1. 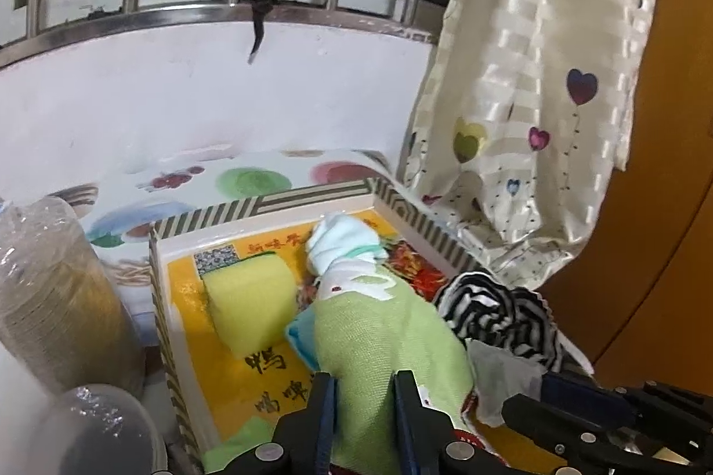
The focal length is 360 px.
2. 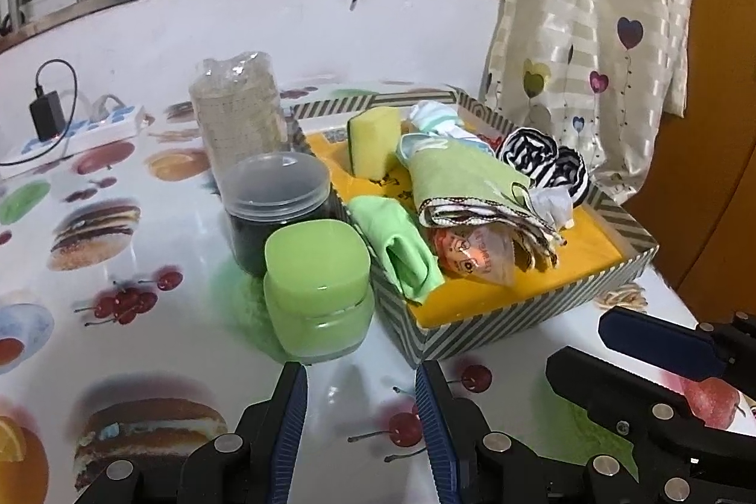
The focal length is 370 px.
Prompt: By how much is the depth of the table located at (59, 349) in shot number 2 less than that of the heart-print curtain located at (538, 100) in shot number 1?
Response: 35.1 centimeters

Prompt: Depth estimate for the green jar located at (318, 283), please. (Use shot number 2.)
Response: 16.1 centimeters

